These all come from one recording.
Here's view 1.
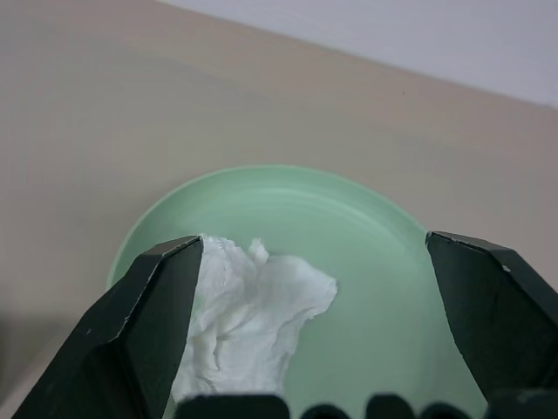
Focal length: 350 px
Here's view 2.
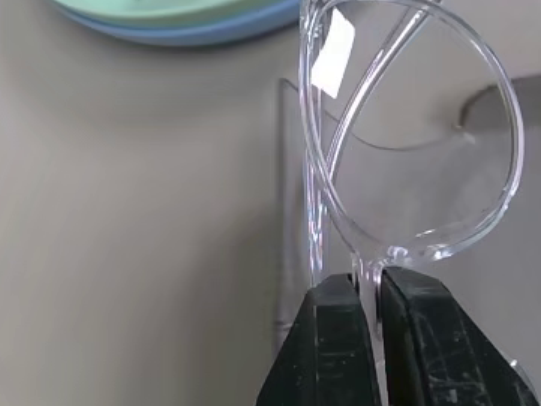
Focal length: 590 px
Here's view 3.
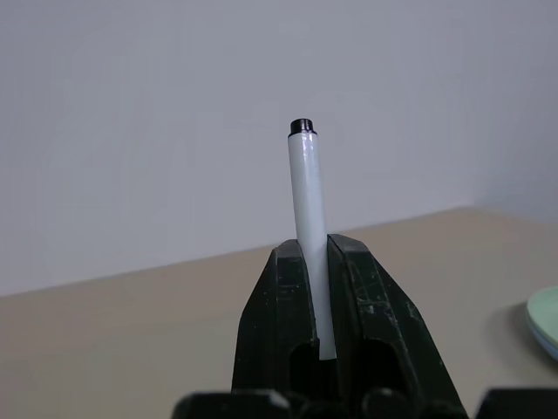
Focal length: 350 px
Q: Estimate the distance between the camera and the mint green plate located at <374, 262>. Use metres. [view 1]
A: 0.219
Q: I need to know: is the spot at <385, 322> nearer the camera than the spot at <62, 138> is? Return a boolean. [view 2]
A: true
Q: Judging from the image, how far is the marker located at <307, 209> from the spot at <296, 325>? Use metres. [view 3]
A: 0.038
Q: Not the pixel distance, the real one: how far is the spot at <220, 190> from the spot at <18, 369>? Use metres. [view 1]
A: 0.137
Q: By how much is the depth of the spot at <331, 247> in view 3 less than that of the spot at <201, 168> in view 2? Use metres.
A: 0.113
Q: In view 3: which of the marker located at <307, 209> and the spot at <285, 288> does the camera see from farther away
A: marker located at <307, 209>
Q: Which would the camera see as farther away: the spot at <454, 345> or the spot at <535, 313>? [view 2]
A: spot at <535, 313>
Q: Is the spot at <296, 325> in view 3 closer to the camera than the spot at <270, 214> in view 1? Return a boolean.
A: true
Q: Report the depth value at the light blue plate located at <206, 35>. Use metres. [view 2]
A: 0.204
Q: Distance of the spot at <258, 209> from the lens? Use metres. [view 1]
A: 0.231
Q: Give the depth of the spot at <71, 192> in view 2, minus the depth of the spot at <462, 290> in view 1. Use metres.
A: 0.130
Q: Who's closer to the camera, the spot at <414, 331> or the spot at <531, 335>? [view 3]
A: spot at <414, 331>
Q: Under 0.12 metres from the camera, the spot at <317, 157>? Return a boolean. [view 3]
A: true
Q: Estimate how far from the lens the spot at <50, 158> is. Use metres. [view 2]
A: 0.222
